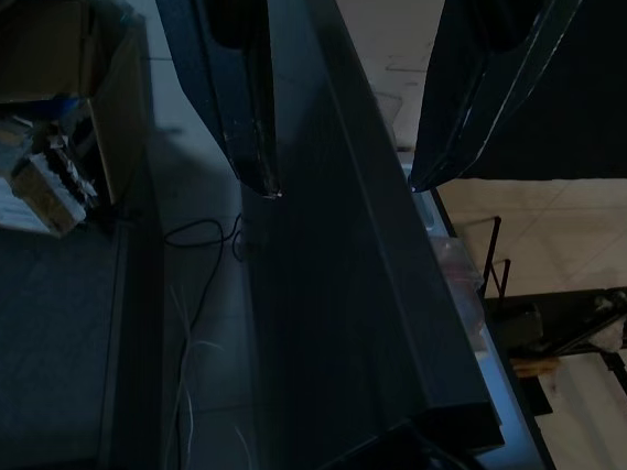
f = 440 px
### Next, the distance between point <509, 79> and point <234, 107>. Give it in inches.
around 1.8 in

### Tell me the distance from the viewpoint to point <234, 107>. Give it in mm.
around 74 mm

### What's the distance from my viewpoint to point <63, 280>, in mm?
around 782 mm

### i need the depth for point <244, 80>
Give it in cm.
around 7.0 cm

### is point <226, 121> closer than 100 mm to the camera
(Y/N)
Y

